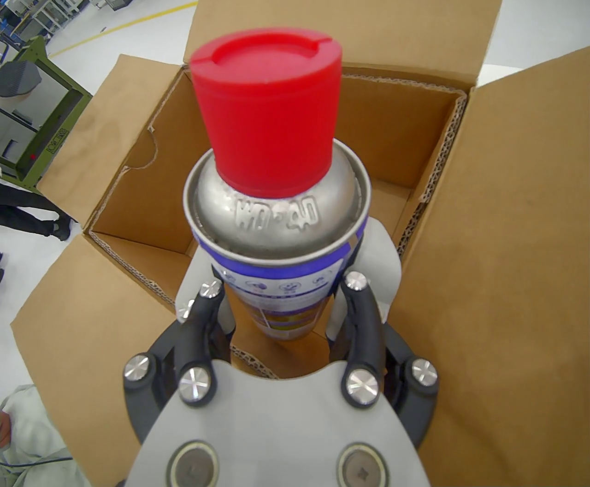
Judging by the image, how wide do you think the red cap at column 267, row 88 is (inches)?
1.2 in
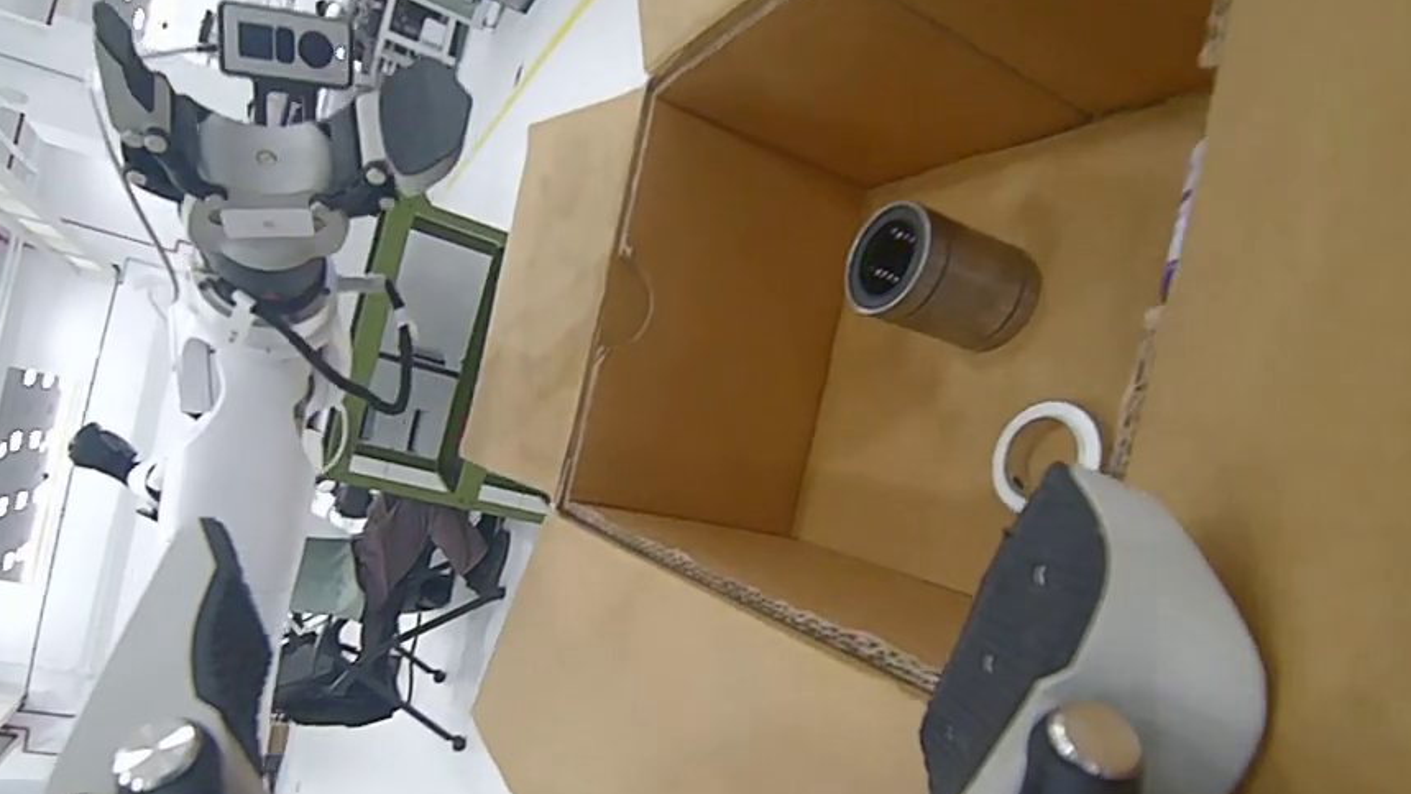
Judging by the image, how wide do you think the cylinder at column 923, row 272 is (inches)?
1.9 in
